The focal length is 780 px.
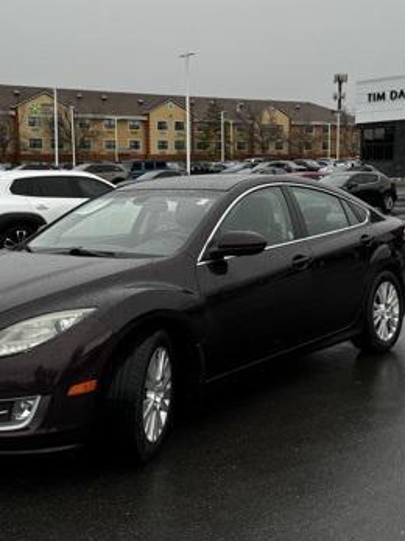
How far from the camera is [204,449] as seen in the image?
4.57m

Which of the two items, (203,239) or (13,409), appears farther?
(203,239)

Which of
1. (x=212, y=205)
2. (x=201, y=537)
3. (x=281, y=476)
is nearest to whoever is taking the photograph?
(x=201, y=537)

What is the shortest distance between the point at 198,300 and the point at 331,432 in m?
1.18

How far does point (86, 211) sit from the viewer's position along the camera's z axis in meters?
5.87

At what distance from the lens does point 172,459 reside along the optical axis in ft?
14.5

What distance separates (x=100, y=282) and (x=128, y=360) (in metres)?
0.46

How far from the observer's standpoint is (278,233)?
220 inches

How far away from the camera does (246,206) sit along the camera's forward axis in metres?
5.44

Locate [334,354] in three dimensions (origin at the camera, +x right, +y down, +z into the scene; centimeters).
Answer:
(114, 72, 680)

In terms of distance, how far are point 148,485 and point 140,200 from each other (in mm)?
2321

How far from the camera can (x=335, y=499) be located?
3930 mm

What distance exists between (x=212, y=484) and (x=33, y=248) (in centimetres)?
213

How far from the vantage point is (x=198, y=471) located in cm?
425

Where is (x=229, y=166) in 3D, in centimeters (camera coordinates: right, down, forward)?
(164, -630, 4690)

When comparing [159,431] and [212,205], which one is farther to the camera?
[212,205]

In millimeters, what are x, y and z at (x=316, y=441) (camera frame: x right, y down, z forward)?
(681, 1019, 4701)

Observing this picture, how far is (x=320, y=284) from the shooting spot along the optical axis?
5763 millimetres

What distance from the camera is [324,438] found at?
476 cm

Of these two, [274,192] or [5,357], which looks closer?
[5,357]

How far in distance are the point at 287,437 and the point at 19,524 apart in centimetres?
179

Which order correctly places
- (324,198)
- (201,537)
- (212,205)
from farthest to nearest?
(324,198)
(212,205)
(201,537)

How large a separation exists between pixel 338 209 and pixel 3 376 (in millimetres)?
3542
